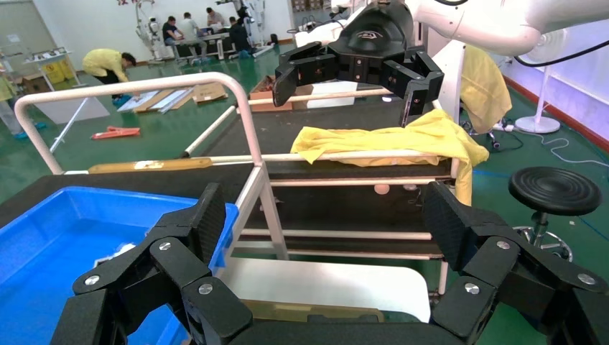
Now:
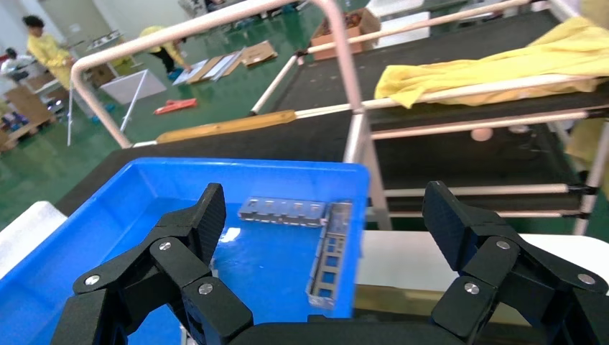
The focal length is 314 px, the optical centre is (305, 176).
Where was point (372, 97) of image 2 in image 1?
[288, 151]
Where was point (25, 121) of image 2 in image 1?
out of view
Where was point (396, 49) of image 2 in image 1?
[318, 111]
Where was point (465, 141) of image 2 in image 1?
[368, 193]
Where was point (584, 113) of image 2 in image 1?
[433, 180]
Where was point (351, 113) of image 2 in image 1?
[253, 165]
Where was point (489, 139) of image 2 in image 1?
[386, 193]
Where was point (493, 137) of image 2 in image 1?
[389, 192]
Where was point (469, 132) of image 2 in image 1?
[371, 186]
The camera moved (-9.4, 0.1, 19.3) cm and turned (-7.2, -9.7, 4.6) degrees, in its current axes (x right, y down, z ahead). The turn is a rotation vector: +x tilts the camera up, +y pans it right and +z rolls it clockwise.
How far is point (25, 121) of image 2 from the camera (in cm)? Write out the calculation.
Match in image 1: out of view, so can't triangulate
Estimated depth: about 444.8 cm
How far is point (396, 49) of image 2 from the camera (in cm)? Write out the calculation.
Match in image 1: (318, 111)
Lens distortion: small
With the camera's turn undone = (318, 111) rotated by (7.2, 9.7, -4.6) degrees = (366, 64)
Shift in x = 366 - 396 = -30 px
Pixels from centre = 366 - 305 = 61 px
Depth = (focal length * move right - pixels from centre * move ahead) / shift = (314 * (-9.4) - 61 * 19.3) / (-30) = (-2951.6 - 1177.3) / (-30) = -4128.9 / (-30) = 137.6 cm
